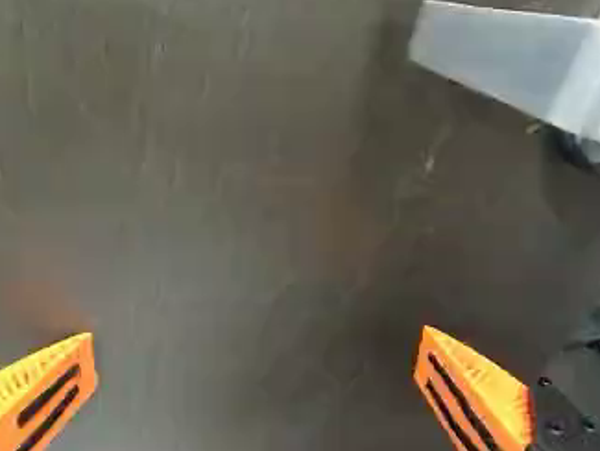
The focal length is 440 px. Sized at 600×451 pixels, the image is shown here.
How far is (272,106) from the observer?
0.201 meters

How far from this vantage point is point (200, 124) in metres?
0.193

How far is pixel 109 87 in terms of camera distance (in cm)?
17.5

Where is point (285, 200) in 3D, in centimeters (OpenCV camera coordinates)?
(-0.8, -1.2, 20.7)

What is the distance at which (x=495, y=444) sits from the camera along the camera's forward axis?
13.5cm

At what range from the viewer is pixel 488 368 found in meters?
0.154

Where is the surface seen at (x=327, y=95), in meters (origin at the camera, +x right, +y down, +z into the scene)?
(0.011, -0.059, 0.205)

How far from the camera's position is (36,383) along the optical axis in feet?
0.440

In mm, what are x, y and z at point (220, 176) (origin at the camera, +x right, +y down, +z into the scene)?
(-37, -22, 198)

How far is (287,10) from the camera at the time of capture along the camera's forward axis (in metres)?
0.188

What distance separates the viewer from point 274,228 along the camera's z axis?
20.5 cm

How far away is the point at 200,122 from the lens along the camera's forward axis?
0.192m
